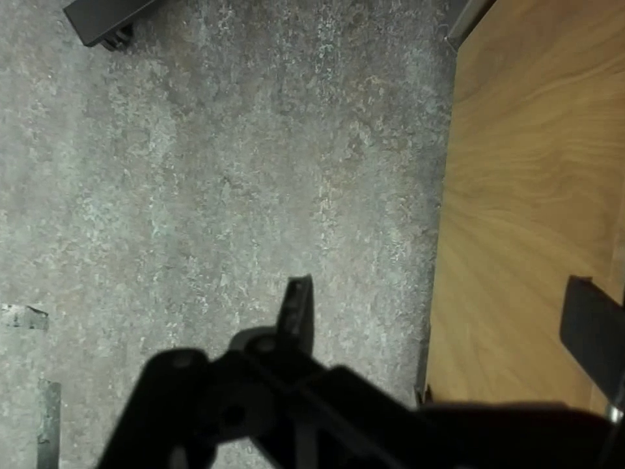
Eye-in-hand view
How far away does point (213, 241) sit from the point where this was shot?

~0.952 m

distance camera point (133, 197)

~0.963 m

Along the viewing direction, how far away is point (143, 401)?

~0.098 m

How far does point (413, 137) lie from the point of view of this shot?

~0.870 m

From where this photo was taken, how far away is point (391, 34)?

~0.850 m

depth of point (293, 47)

~0.877 m

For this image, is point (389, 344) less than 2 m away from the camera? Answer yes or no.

yes

